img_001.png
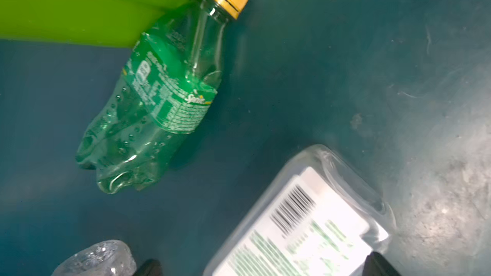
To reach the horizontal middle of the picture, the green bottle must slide right.
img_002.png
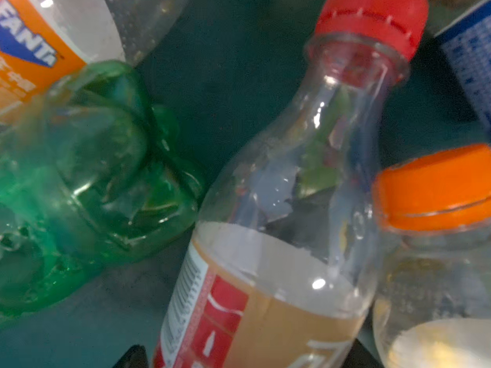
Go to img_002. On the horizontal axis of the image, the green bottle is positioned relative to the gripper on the left.
